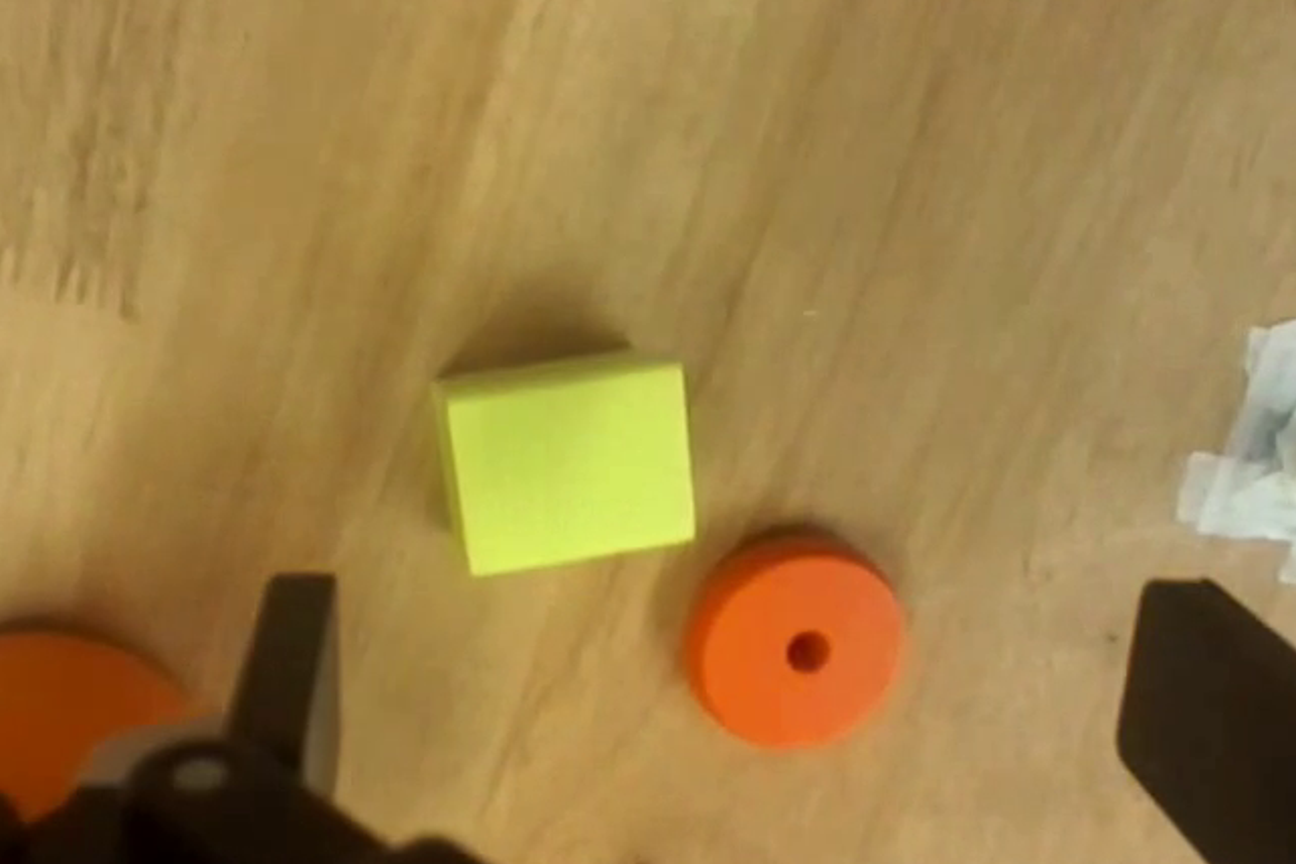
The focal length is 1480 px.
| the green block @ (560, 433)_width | 3cm |
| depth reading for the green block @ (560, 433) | 21cm |
